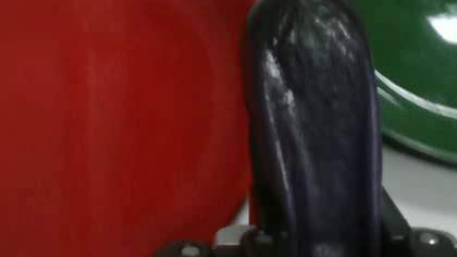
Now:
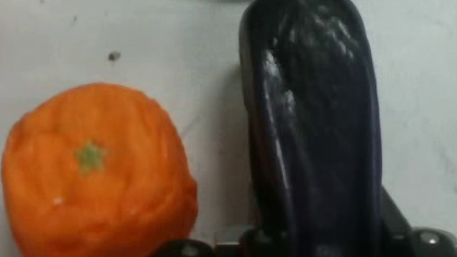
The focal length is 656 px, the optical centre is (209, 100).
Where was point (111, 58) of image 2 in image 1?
hidden
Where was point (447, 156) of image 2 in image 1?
out of view
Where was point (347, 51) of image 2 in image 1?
moved
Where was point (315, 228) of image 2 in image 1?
moved
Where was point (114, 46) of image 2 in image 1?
hidden
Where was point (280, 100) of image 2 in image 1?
moved
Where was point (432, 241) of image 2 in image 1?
on the gripper
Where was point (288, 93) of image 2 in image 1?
moved
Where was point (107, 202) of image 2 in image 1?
out of view
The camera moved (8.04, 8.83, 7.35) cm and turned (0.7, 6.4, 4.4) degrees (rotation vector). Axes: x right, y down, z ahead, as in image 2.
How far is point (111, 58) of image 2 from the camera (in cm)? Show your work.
In image 1: hidden, so can't triangulate
Depth by eye ≈ 24.8 cm
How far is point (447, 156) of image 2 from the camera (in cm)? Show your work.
In image 1: out of view, so can't triangulate
Depth by eye ≈ 23.3 cm
